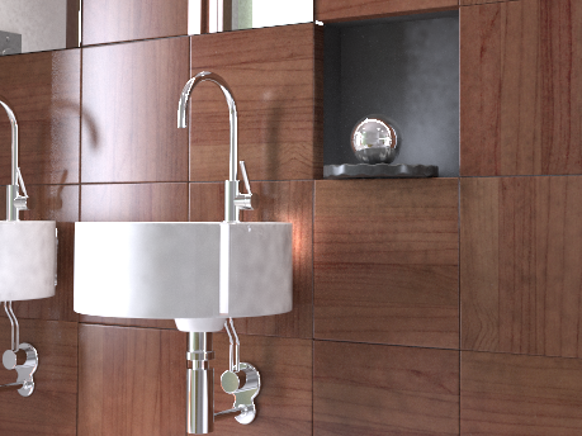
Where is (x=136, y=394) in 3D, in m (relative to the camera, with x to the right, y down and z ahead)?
(-0.34, 0.39, 2.50)

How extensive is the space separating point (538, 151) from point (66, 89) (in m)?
1.16

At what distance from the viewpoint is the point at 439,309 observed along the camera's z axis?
6.88 ft

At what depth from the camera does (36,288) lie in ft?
7.93

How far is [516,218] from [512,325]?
0.62ft

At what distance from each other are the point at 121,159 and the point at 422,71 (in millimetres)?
722

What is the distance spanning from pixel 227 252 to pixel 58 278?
0.78 meters

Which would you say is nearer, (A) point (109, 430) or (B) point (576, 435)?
(B) point (576, 435)

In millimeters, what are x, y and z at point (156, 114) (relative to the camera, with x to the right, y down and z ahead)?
(-296, -228, 2468)

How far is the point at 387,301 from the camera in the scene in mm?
2158

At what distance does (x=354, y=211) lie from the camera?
86.5 inches

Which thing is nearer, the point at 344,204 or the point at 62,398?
the point at 344,204

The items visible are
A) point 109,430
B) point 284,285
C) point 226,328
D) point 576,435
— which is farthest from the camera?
point 109,430

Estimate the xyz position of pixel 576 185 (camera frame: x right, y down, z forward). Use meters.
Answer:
(0.50, -0.06, 1.96)

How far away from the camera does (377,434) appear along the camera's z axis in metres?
2.17

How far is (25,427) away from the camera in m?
2.68

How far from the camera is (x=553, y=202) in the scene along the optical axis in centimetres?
198

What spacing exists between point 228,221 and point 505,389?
2.10ft

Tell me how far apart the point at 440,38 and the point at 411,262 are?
457mm

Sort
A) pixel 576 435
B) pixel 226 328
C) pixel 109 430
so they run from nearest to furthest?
pixel 576 435 < pixel 226 328 < pixel 109 430

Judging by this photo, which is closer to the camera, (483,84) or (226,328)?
(483,84)

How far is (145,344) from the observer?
2482 millimetres

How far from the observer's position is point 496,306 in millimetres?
2039
